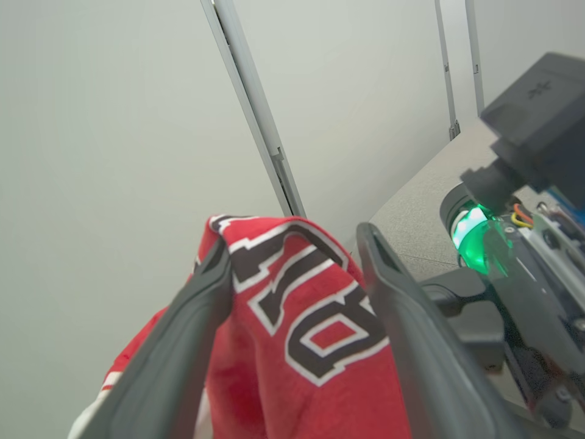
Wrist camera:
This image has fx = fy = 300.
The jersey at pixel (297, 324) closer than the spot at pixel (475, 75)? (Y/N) Y.
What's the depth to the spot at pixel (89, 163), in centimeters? 48.9 centimeters.
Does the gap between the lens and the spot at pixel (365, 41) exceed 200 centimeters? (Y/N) N.
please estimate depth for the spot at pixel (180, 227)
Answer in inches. 23.6 inches.
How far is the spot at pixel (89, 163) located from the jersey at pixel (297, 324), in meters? 0.522 meters.
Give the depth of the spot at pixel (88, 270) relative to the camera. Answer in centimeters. 50.2 centimeters.
